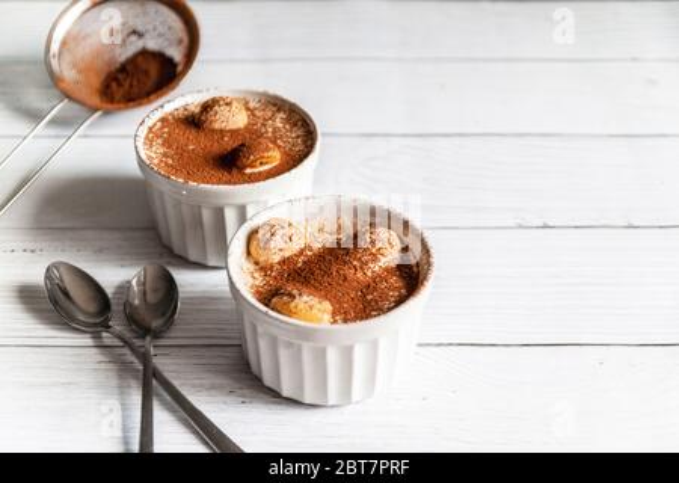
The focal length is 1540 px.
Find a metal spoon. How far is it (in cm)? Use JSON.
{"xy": [98, 317], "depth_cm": 70.2}
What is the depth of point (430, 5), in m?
0.98
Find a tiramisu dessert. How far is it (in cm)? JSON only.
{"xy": [328, 270], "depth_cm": 67.3}
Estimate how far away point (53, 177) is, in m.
0.81
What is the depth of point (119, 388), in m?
0.68
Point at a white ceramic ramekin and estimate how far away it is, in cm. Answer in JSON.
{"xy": [325, 344], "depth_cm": 64.1}
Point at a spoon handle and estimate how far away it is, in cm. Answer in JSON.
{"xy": [184, 403], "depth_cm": 66.2}
